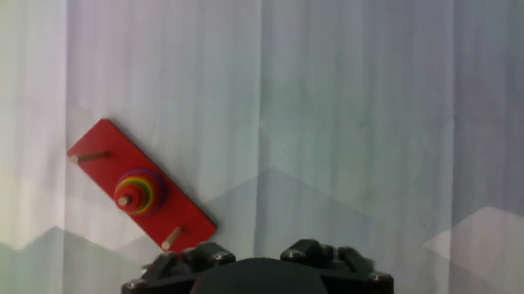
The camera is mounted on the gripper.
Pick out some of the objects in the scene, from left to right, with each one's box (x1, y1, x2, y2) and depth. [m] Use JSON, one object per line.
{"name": "red wooden peg board", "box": [67, 119, 216, 252], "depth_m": 0.412}
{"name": "rainbow stacking ring", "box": [113, 169, 166, 216], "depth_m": 0.372}

